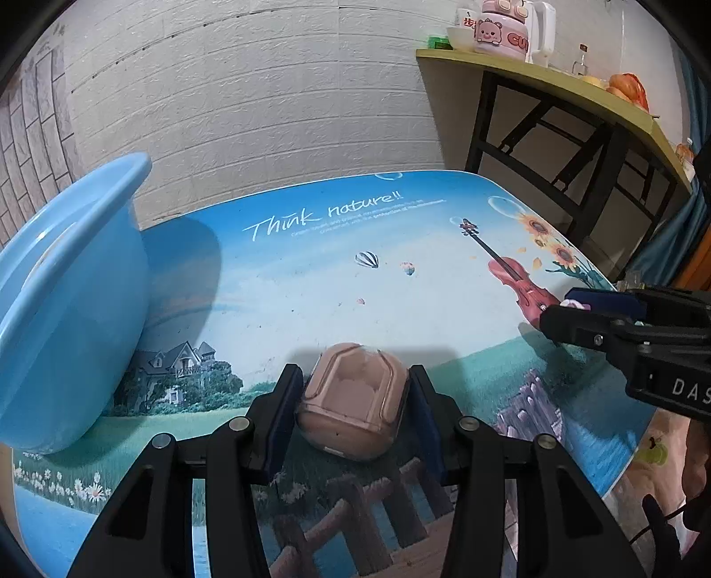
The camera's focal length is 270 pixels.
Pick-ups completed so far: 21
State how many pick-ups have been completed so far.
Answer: 21 pick-ups have been completed so far.
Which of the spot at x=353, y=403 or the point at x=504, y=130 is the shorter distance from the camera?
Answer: the spot at x=353, y=403
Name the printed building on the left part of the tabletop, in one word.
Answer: House
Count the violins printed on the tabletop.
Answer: One violin
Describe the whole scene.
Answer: A black gripper is positioned around a small, rounded pinkish-brown object on a table printed with a nature scene. A light blue tub stands on the left, and a white brick-patterned wall is behind the table. In the upper right, a shelf-like table with dark legs holds a pink container and other items.
